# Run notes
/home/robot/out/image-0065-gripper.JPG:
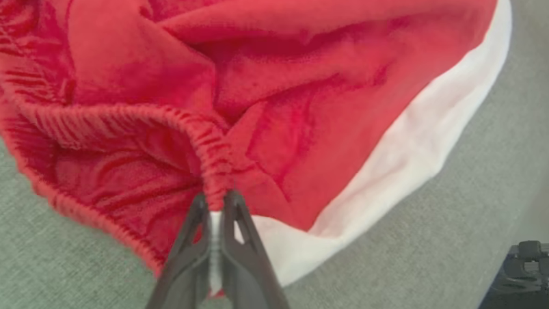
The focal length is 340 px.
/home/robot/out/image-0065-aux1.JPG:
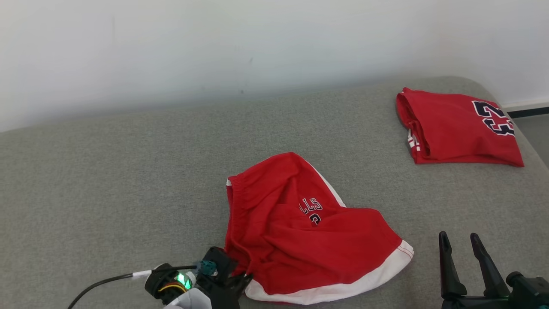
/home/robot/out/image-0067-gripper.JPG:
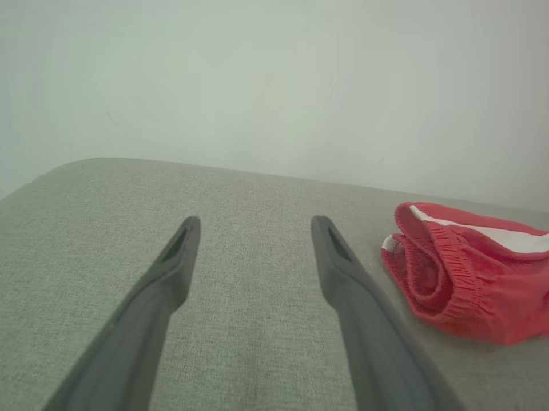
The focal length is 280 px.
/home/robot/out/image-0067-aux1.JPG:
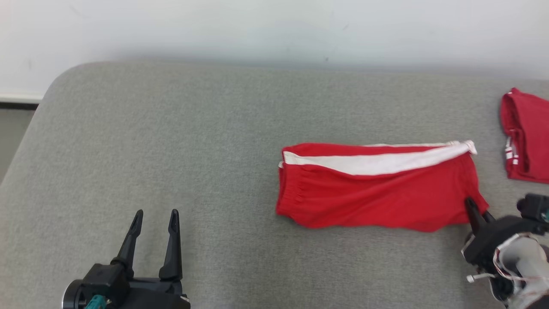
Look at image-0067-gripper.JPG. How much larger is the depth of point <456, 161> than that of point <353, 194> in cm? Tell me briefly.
21.4cm.

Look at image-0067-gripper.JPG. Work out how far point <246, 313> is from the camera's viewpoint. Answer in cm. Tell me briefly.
Looks like 20.9cm.

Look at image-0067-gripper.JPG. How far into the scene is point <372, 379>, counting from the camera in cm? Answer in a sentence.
Point <372, 379> sits about 6.1cm away.

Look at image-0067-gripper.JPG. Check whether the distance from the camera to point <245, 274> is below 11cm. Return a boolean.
false

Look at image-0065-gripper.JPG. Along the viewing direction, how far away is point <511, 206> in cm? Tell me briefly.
17.6cm from the camera.

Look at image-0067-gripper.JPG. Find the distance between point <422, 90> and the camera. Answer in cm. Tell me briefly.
Roughly 56.1cm.

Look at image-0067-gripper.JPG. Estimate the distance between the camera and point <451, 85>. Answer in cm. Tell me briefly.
Depth: 55.8cm.

